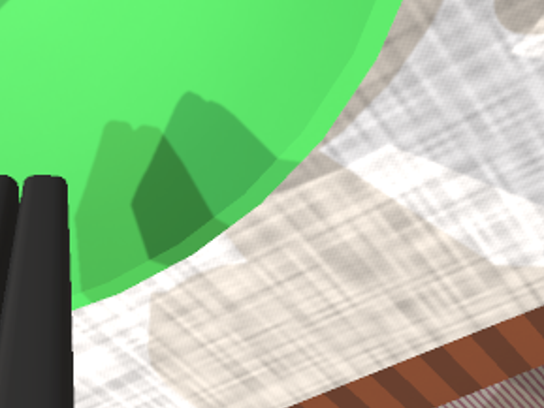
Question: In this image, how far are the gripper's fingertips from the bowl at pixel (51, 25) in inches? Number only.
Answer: 1.7

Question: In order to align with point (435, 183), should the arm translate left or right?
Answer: right

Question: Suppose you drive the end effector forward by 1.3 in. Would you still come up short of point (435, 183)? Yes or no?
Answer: Yes

